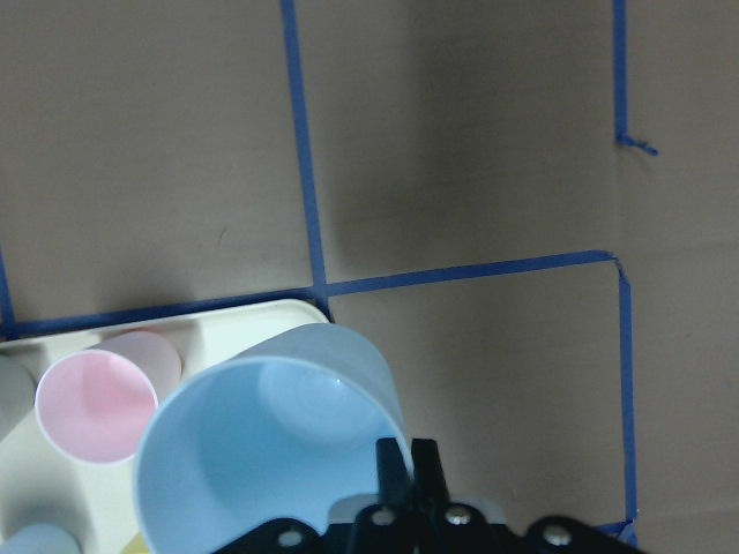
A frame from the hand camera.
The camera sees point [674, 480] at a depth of 45.7 cm.
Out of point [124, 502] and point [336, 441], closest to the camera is point [336, 441].
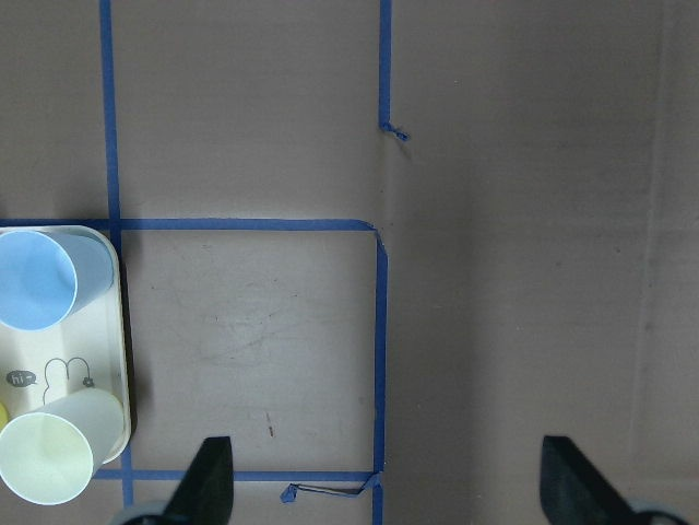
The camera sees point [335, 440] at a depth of 47.8 cm.
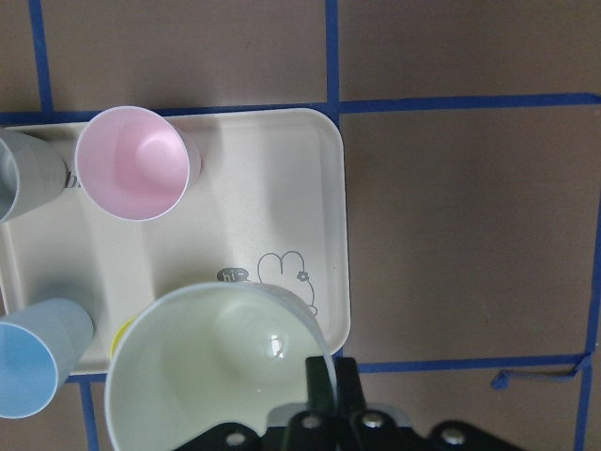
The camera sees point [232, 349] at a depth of 21.7 cm.
